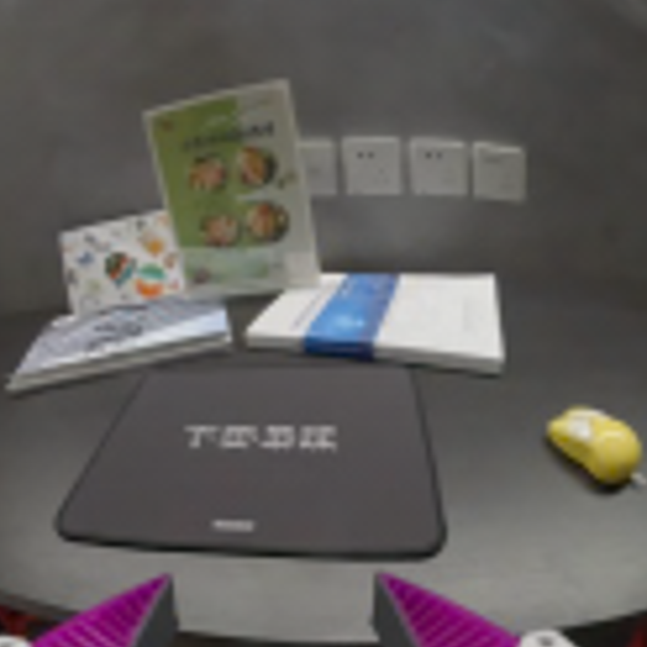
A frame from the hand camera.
### The blue-and-white book at (386, 318) is how far from the camera? Round it.
~22 in

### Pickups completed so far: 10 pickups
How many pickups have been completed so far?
10 pickups.

### Checking: how far is the small yellow mouse at (597, 444) from my camera right now? Round it.
~13 in

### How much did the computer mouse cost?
I can't tell its price from the photo.

### Does the black mouse mat at (255, 470) lie beyond 30 in of the camera? (yes/no)
No

### For this image, determine the depth of the green leaflet at (223, 165). Round it.
~25 in

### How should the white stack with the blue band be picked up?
Grip it firmly by opposite edges, keeping it level.

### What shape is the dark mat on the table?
It is a rectangle with rounded corners.

